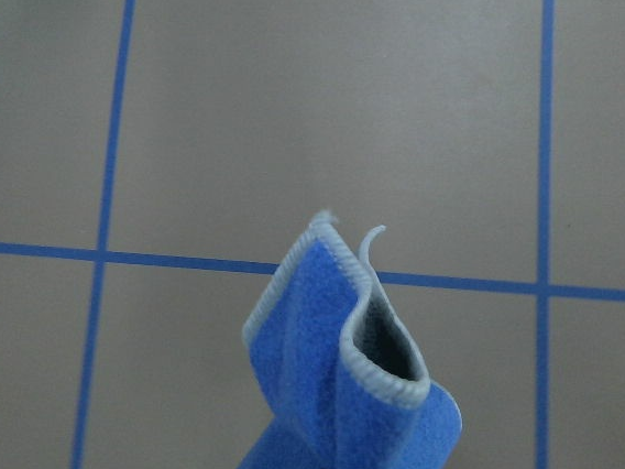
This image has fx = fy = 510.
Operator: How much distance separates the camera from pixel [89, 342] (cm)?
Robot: I'd estimate 46.0 centimeters.
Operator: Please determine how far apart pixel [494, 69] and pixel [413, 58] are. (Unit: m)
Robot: 0.074 meters or so.
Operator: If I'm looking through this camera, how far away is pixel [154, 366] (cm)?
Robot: About 45.3 centimeters from the camera.
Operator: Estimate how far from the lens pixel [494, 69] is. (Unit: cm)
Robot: 46.1 centimeters, roughly.
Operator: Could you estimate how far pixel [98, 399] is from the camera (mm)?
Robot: It's 453 millimeters away.
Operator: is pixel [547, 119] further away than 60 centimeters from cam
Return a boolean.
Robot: False
